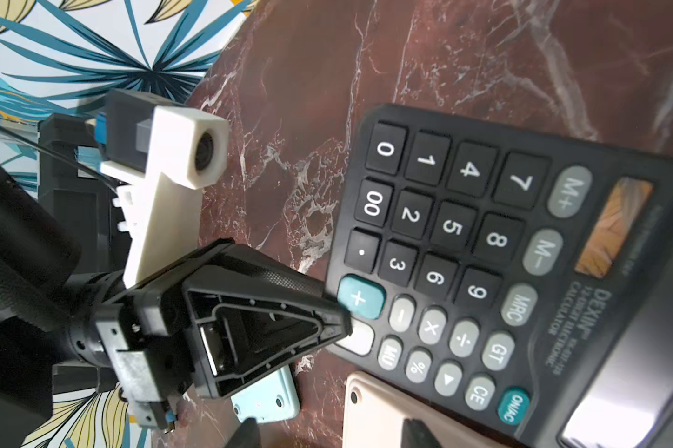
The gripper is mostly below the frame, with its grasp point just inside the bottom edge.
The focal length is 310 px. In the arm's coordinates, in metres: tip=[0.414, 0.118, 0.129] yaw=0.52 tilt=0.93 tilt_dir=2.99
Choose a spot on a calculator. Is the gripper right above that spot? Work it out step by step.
Calculator: pixel (554, 278)
Where the gripper would land: (443, 383)
Offset right in the picture ≈ 0.043 m
Offset up in the picture ≈ 0.045 m
Picture right, in the arm's axes = (cos(yaw), sin(yaw)) = (cos(0.52), sin(0.52)) = (0.868, 0.497)
Picture up, in the arm's axes = (-sin(yaw), cos(yaw)) = (-0.497, 0.868)
Move = offset right · picture right + offset up · picture up = 0.043 · (0.868, 0.497) + 0.045 · (-0.497, 0.868) = (0.015, 0.060) m
Goal = tip + move = (0.414, 0.118) + (0.015, 0.060) = (0.429, 0.178) m
Length of the move = √(0.015² + 0.060²) = 0.062 m
Lined up (within 0.02 m)? 0.062 ≥ 0.02, so no
